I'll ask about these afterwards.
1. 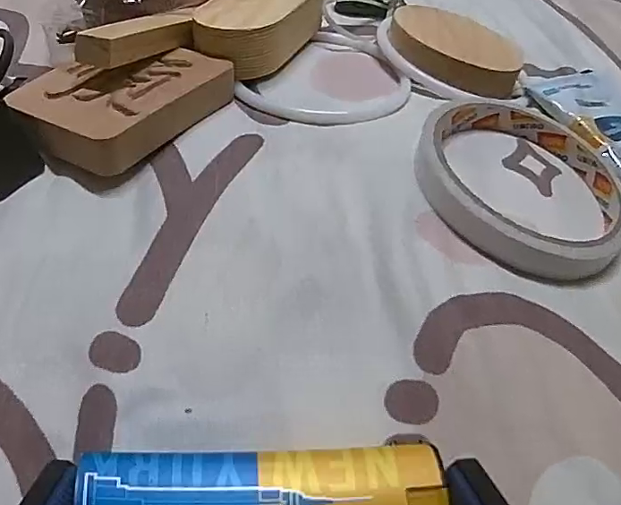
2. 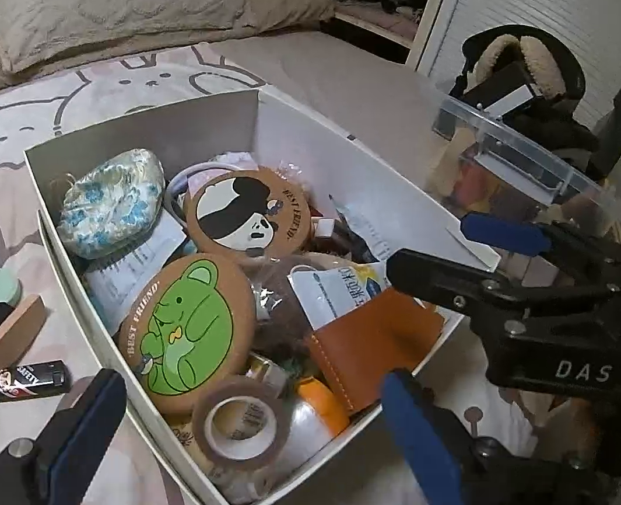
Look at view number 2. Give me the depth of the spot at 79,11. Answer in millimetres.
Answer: 548 mm
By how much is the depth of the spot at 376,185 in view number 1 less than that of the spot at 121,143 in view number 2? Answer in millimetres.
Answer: 100 mm
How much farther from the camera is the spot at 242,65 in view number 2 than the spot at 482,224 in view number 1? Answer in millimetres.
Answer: 517 mm
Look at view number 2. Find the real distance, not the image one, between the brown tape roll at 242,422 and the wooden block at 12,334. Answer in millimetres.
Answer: 206 mm
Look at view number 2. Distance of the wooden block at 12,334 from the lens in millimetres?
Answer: 199 mm
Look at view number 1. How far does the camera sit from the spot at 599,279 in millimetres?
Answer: 175 mm
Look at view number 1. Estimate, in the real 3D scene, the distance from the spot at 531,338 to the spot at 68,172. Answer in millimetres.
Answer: 159 mm
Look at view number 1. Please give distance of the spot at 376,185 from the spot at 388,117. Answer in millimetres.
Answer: 43 mm
